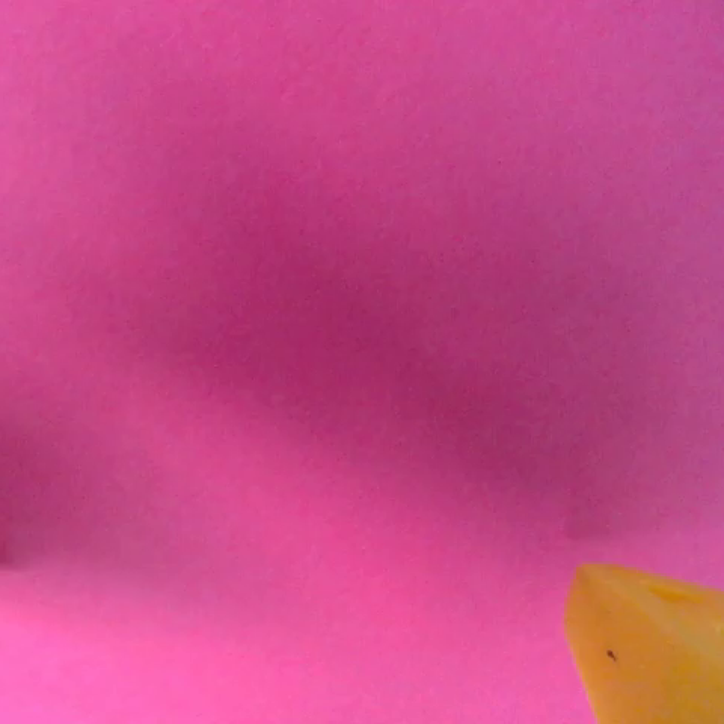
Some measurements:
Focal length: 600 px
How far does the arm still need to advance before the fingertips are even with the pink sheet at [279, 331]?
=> 0.010 m
